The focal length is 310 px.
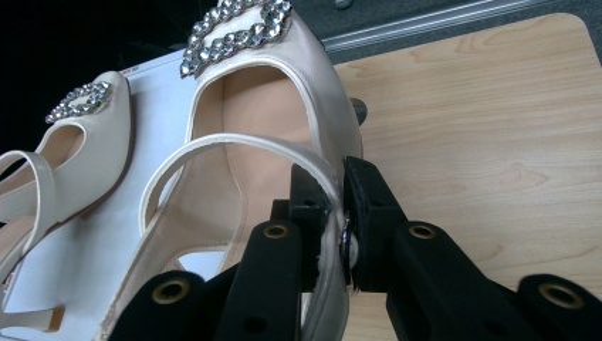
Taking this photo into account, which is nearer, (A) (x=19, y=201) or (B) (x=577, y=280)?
(A) (x=19, y=201)

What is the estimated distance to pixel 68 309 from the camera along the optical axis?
22.9 centimetres

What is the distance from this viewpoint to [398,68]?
0.383m

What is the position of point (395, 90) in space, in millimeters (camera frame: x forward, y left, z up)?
(374, -116, 99)

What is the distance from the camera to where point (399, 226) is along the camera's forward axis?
7.3 centimetres

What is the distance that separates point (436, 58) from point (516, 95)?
9.7cm

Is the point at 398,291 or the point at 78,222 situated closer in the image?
the point at 398,291

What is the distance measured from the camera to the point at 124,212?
239 mm

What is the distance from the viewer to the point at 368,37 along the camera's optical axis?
3.859 ft

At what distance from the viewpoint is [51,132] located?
252 mm

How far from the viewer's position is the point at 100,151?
233 mm

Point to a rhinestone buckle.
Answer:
(236, 31)

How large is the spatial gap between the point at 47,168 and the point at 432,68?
38.2cm

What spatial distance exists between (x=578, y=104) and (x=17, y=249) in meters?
0.466

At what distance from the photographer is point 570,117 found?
0.942 ft

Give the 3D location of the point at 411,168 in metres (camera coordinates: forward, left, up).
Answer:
(0.331, -0.120, 0.003)

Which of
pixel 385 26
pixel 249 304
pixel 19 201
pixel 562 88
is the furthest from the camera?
pixel 385 26

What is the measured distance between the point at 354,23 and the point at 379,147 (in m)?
1.052
